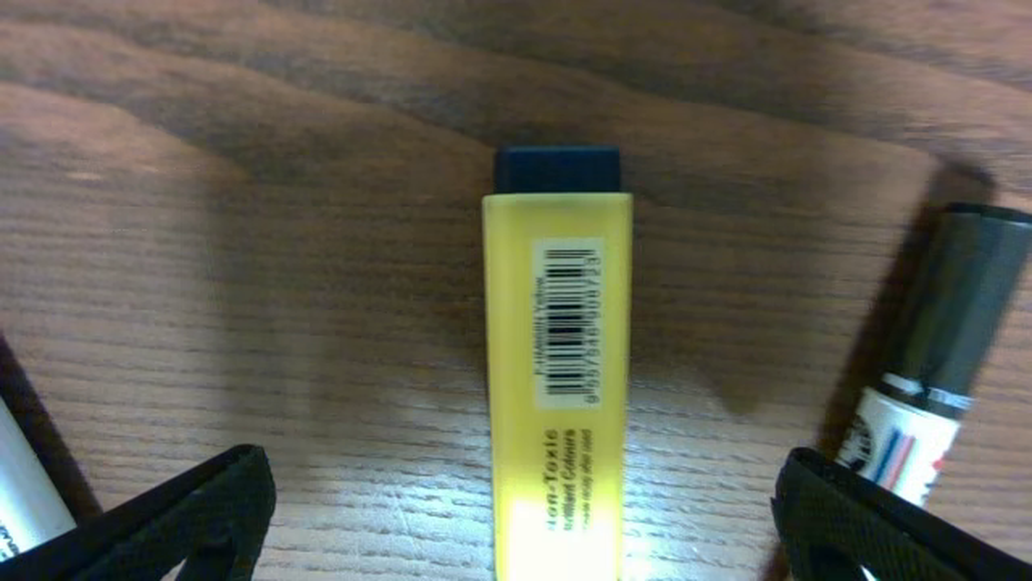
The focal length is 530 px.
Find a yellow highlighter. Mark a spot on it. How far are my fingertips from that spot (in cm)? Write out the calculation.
Where the fingertips would meet: pixel (514, 477), depth ≈ 9.5 cm
Yellow highlighter: pixel (557, 207), depth ≈ 8.8 cm
Ahead = object depth − fingertip depth = 8.8 − 9.5 = -0.7 cm
Right of the fingertips ≈ 0.7 cm
Down from the fingertips ≈ -4.8 cm
Straight-line distance = √(ahead² + right² + down²) = √((-0.7)² + 0.7² + (-4.8)²) = 4.9 cm
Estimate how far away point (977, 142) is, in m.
0.10
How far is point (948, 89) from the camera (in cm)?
9.9
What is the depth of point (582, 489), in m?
0.10
